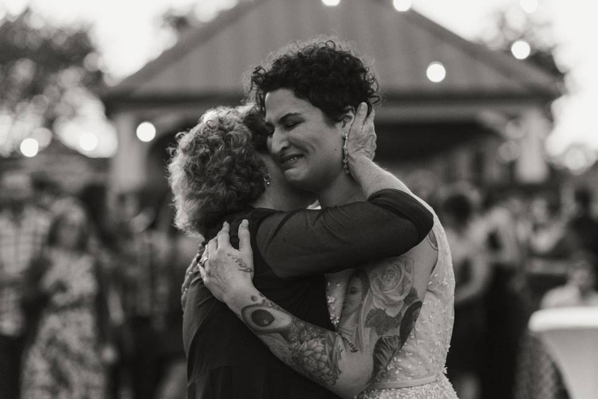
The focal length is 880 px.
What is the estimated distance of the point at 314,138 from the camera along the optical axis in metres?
2.79

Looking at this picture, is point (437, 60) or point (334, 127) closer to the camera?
point (334, 127)

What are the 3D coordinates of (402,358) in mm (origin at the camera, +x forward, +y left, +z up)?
(2740, -323, -498)

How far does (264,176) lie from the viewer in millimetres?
2816

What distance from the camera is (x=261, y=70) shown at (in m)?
2.90

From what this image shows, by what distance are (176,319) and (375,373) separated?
5837mm

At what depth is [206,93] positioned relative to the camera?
635 inches

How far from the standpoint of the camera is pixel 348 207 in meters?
2.56

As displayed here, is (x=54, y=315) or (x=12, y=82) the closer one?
(x=54, y=315)

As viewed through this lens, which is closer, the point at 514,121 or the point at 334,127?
the point at 334,127

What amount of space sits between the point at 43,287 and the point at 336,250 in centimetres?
484

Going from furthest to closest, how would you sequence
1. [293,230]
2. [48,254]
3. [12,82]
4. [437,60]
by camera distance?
[12,82] → [437,60] → [48,254] → [293,230]

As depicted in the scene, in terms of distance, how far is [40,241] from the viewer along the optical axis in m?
7.06

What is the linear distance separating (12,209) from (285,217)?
5.11 metres

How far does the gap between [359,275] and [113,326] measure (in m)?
5.28

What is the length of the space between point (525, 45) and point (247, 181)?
5989mm

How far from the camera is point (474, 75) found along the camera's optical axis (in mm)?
16859

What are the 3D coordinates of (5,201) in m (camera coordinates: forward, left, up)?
(7.25, 2.43, -0.01)

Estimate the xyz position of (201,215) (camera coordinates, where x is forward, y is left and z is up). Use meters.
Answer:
(2.82, 0.31, -0.05)

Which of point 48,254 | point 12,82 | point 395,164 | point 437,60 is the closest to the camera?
point 48,254

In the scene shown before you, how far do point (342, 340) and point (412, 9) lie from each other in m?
16.3

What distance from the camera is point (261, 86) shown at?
114 inches

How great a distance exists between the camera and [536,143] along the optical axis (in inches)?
691
